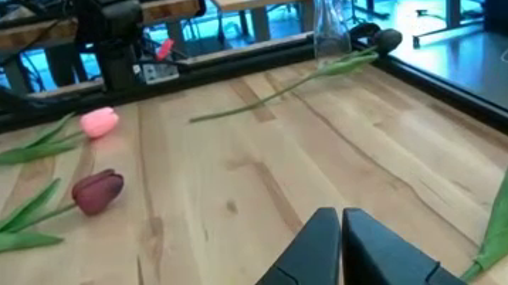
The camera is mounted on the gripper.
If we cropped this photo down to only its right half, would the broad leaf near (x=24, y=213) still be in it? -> No
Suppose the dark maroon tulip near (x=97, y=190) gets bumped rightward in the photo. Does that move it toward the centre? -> Yes
